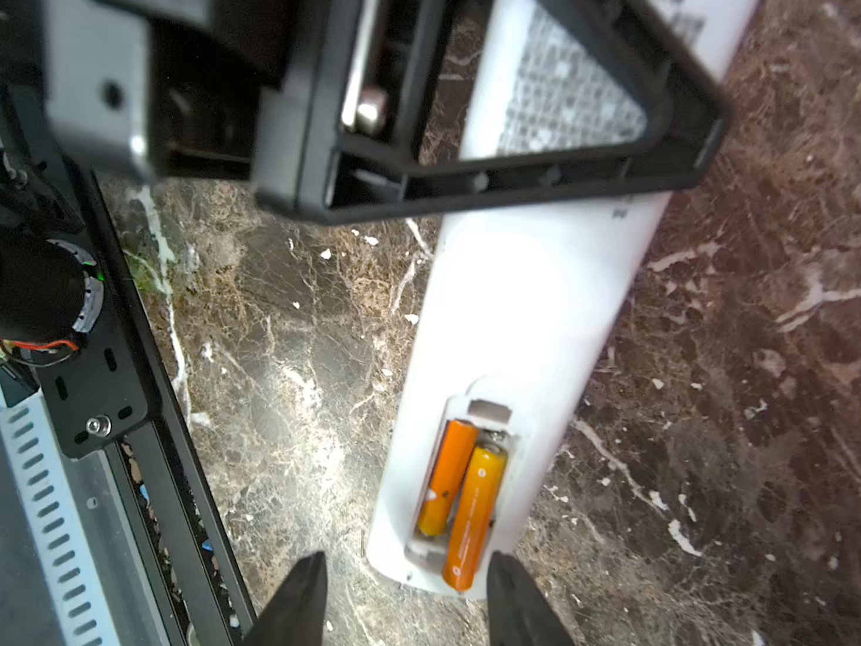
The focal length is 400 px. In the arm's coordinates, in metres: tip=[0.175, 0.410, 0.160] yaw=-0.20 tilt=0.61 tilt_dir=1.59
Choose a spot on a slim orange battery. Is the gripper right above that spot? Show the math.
Slim orange battery: pixel (461, 434)
Where the gripper would land: (416, 531)
Error right in the picture ≈ 0.015 m
Error up in the picture ≈ 0.031 m
Picture right, in the arm's axes = (cos(yaw), sin(yaw)) = (cos(-0.20), sin(-0.20)) = (0.980, -0.199)
Picture up, in the arm's axes = (-sin(yaw), cos(yaw)) = (0.199, 0.980)
Move = error right × picture right + error up × picture up = 0.015 × (0.980, -0.199) + 0.031 × (0.199, 0.980) = (0.021, 0.027) m
Goal = tip + move = (0.175, 0.410) + (0.021, 0.027) = (0.196, 0.437) m
Length of the move = √(0.021² + 0.027²) = 0.034 m
Lined up (within 0.02 m)? 0.034 ≥ 0.02, so no
